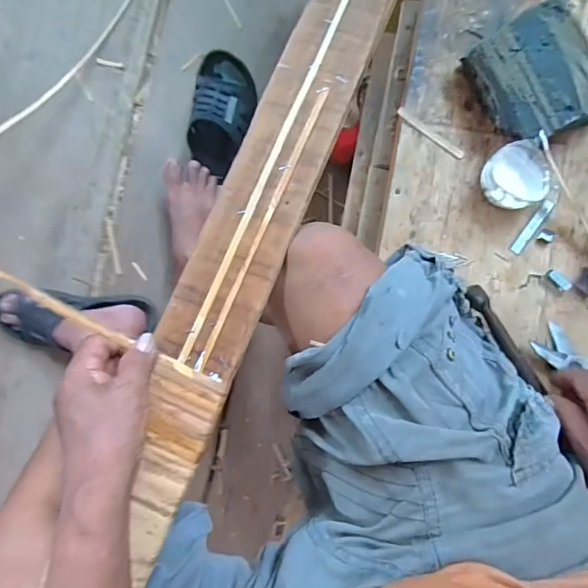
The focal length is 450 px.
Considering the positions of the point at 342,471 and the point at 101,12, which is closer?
the point at 342,471

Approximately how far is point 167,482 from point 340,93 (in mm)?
353

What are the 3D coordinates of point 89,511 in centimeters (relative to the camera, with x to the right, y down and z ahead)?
(-12.7, 13.5, 28.9)

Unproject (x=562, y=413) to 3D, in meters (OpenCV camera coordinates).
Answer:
(0.217, 0.097, 0.365)

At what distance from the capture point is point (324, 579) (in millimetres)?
343

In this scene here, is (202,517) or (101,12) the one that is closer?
(202,517)

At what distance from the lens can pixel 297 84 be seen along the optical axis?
0.403 meters

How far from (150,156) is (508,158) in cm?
61.0

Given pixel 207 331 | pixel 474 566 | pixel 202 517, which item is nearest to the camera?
pixel 474 566

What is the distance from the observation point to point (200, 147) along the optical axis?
2.422 feet

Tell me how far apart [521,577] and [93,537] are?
0.905ft

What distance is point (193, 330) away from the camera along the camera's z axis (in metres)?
0.375

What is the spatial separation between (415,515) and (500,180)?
295 mm

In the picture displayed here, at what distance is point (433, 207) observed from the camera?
453mm

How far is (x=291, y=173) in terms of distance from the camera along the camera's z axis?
38.6 centimetres

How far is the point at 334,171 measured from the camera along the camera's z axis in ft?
2.599

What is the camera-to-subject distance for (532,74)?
15.85 inches

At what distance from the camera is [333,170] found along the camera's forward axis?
0.793 m

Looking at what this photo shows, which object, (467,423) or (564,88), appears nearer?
(467,423)

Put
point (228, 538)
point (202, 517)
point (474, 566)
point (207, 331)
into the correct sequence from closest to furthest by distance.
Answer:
1. point (474, 566)
2. point (207, 331)
3. point (202, 517)
4. point (228, 538)

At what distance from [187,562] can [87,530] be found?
0.164 metres

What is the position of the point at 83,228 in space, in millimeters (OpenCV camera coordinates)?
(-365, -114, 791)

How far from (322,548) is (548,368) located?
261 mm
